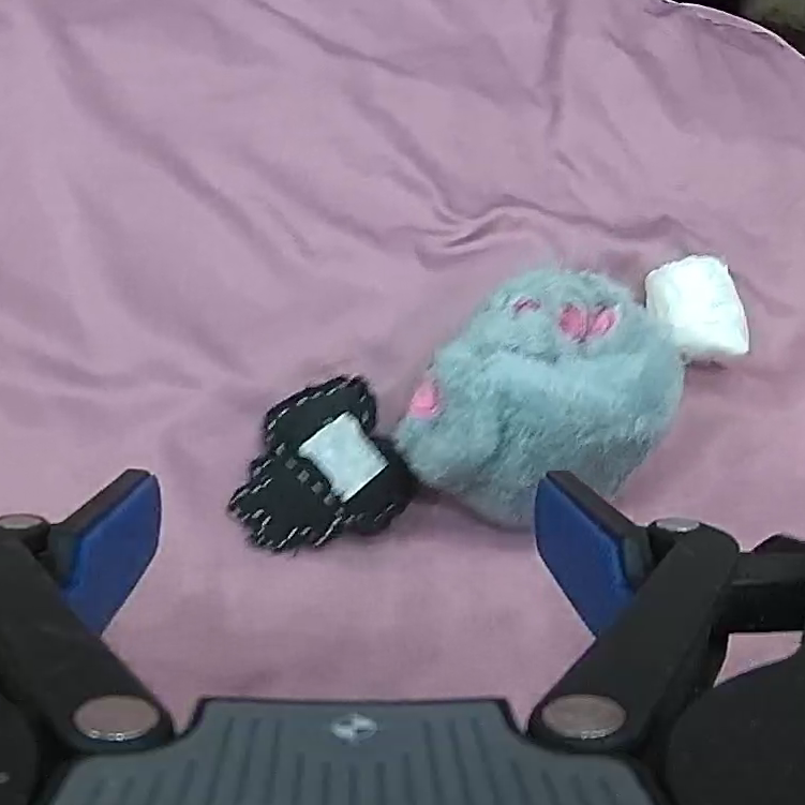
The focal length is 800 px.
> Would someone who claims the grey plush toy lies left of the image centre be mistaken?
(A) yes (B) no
A
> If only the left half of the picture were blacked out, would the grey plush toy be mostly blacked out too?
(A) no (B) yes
A
